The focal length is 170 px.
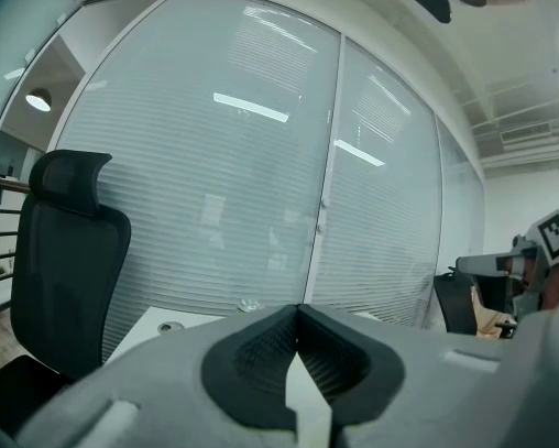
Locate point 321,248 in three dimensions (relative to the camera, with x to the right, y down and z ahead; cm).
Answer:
(16.1, 9.3, 61.5)

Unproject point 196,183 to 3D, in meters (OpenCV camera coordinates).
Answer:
(-0.265, -0.129, 0.501)

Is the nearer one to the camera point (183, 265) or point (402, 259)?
point (183, 265)

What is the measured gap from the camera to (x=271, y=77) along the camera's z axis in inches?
22.06

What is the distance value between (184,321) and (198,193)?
1.230 ft

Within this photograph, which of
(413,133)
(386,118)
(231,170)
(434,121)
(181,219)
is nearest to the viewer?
(181,219)

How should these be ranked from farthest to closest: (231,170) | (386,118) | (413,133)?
(413,133) → (386,118) → (231,170)

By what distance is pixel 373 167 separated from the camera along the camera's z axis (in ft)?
2.309

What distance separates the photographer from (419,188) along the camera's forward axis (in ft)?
2.728

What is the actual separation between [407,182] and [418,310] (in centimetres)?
90.6

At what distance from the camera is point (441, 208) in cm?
93.7

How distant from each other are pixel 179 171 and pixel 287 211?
382 mm

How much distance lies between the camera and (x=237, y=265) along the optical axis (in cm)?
53.7

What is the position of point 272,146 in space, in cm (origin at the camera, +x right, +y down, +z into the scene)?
(-2.9, -27.6, 56.7)

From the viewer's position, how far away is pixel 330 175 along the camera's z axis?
62.0 cm

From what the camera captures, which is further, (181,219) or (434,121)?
(434,121)

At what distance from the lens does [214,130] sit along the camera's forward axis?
0.510 metres

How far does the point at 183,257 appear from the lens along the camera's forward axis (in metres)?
0.490

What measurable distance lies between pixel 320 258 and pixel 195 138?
0.616 meters

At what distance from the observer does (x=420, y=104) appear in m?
0.922

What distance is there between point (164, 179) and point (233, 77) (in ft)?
1.522

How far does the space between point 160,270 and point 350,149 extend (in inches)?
34.06

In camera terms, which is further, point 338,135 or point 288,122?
point 338,135
